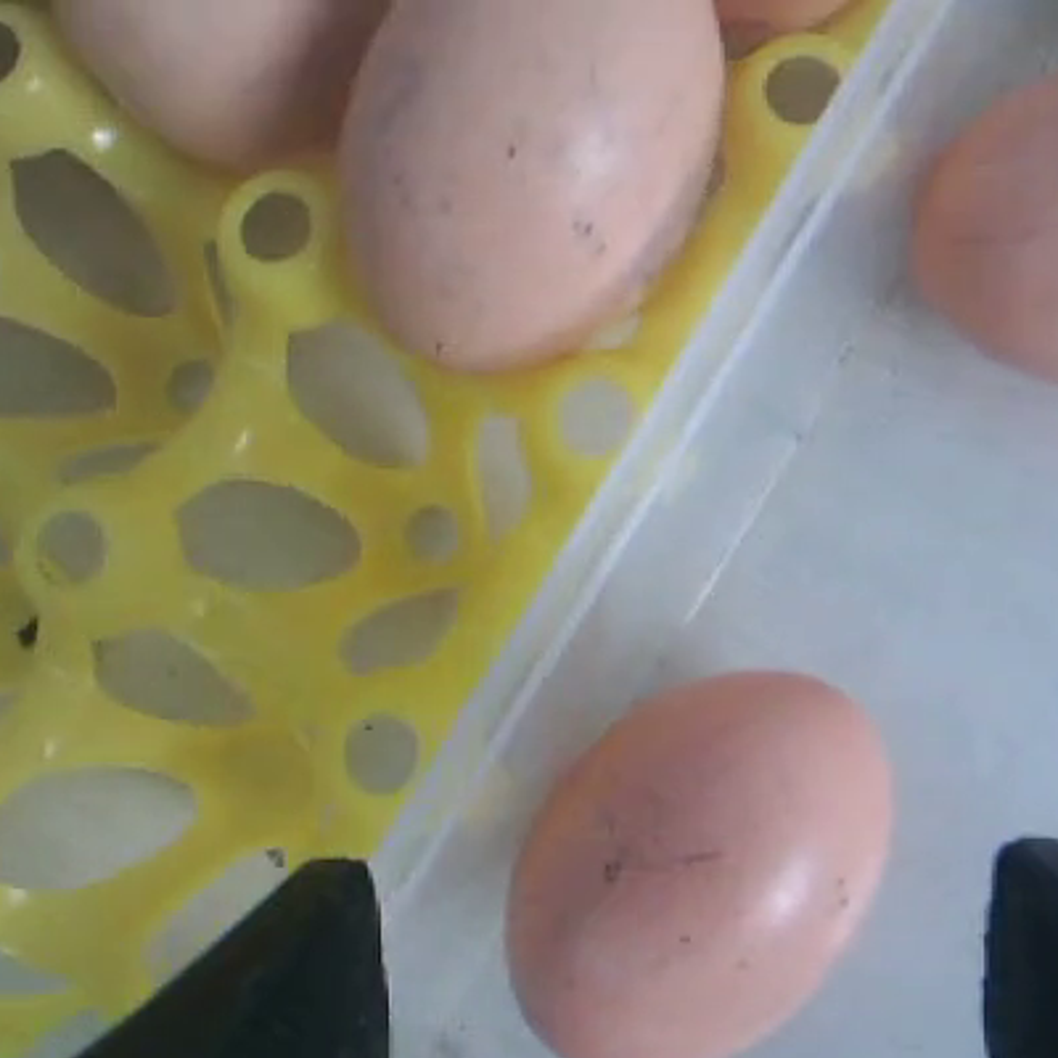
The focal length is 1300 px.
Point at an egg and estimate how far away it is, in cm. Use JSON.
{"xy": [702, 868], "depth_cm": 15.6}
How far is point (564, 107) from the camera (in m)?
0.14
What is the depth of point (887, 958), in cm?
19.3
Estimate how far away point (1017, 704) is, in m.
0.19
